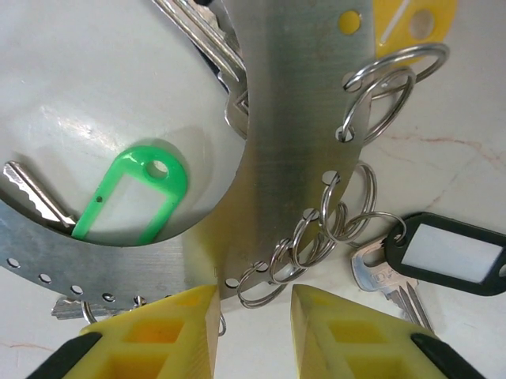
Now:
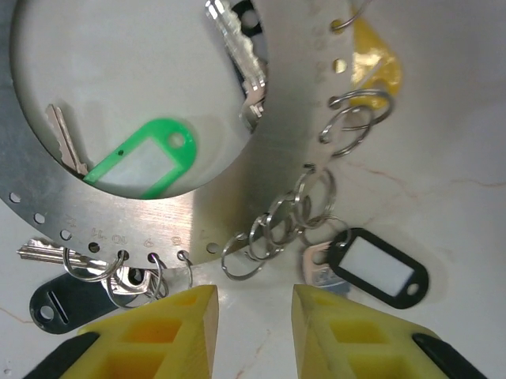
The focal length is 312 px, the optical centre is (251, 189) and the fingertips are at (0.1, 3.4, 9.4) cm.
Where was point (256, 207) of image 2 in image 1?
[273, 233]
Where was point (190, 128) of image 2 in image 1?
[171, 149]
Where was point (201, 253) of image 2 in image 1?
[221, 289]
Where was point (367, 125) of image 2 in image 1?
[406, 85]
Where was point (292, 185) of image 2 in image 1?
[315, 203]
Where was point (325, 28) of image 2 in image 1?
out of view
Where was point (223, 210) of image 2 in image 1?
[234, 242]
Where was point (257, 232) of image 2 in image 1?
[282, 259]
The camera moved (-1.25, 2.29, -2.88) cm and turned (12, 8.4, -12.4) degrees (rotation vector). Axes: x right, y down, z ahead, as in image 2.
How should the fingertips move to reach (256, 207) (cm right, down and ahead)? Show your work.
Same point in image 1: (273, 233)
Lens distortion: small
With the camera's turn undone = (273, 233) rotated by (-12, -8.4, 12.4) degrees = (209, 301)
Disparity in y = 301 - 207 = 94 px
Pixels from centre = 301 - 189 = 112 px
Depth = (focal length × move down - pixels from centre × move ahead) / disparity = (312 × 2.29 - 112 × (-2.88)) / 94 = (714.48 - (-322.56)) / 94 = 1037.04 / 94 = 11.0 cm
Right of the camera = (x - centre x) × depth / focal length = (256 - 251) × 11.0 / 312 = 0.2 cm
Down from the camera = (y - centre y) × depth / focal length = (207 - 189) × 11.0 / 312 = 0.6 cm
Offset = (right, down, depth) - fingertips = (0.2, 0.6, 11.0) - (0.1, 3.4, 9.4) = (0.1, -2.8, 1.6) cm
Between the fingers? no
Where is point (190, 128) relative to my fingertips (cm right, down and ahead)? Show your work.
Same point in image 1: (171, 149)
Lens distortion: small
With the camera's turn undone = (171, 149) rotated by (-12, -8.4, 12.4) degrees = (125, 192)
Disparity in x = 125 - 190 = -65 px
Pixels from centre = 125 - 251 = -126 px
Depth = (focal length × move right - pixels from centre × move ahead) / disparity = (312 × (-1.25) - (-126) × (-2.88)) / (-65) = (-390 - 362.88) / (-65) = -752.88 / (-65) = 11.6 cm
Right of the camera = (x - centre x) × depth / focal length = (190 - 251) × 11.6 / 312 = -2.3 cm
Down from the camera = (y - centre y) × depth / focal length = (128 - 189) × 11.6 / 312 = -2.3 cm
Offset = (right, down, depth) - fingertips = (-2.3, -2.3, 11.6) - (0.1, 3.4, 9.4) = (-2.4, -5.7, 2.2) cm
Between the fingers? no
